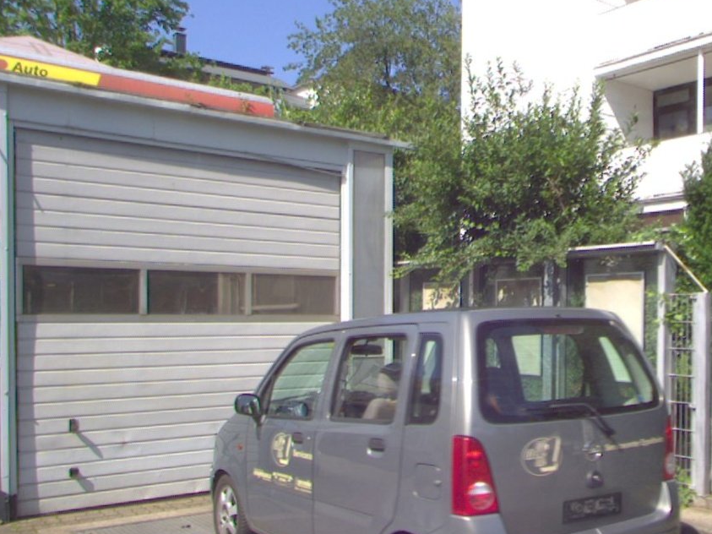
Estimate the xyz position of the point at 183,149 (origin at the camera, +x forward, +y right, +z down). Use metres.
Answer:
(7.75, -1.50, -1.00)

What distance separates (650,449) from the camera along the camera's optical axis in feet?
13.4

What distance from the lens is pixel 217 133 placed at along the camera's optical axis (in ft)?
26.0

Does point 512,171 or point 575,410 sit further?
point 512,171

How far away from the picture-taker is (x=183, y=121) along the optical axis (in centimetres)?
777

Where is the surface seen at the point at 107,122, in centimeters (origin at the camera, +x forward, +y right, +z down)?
(739, -205, -115)

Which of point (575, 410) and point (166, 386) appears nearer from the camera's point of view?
point (575, 410)

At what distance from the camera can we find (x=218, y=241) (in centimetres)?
790

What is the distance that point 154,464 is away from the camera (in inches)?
296

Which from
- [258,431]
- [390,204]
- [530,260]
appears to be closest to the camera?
[258,431]

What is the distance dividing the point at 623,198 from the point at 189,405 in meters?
4.30

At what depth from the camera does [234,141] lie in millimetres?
7992

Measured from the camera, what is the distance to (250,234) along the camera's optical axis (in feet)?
26.6

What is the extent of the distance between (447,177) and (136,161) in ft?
8.86

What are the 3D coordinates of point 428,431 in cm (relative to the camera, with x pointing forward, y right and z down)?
(383, 34, 74)

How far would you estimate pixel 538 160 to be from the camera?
712cm

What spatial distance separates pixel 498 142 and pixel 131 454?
4.19 m

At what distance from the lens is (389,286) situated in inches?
347

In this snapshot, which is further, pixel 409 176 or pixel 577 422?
pixel 409 176

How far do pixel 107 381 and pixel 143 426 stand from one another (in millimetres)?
490

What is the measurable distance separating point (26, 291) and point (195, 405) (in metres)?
1.69

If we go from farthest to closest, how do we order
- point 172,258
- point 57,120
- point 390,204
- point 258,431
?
point 390,204
point 172,258
point 57,120
point 258,431

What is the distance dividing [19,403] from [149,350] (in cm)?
110
